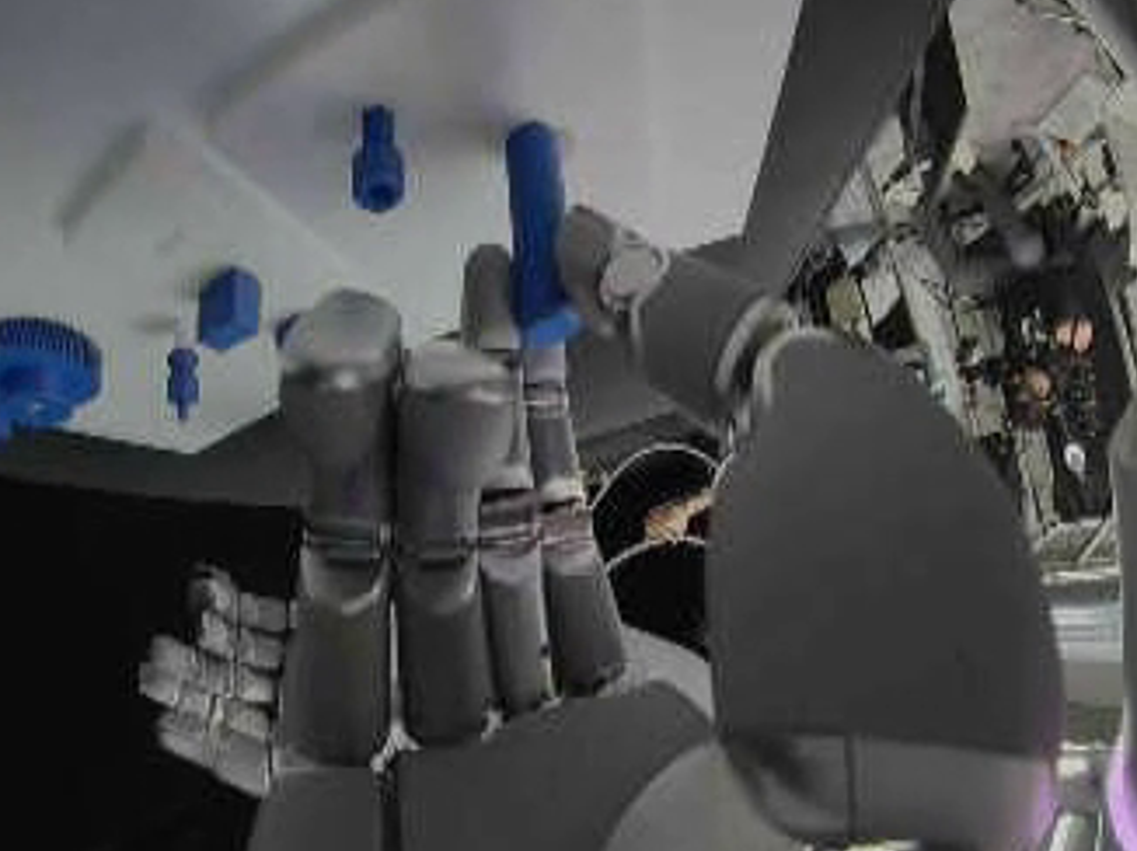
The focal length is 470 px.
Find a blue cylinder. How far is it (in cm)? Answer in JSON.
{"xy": [378, 165], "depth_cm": 9.2}
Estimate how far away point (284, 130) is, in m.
0.089
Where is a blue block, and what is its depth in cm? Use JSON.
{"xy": [228, 312], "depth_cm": 11.6}
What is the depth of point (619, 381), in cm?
41.9
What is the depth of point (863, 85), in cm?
14.5
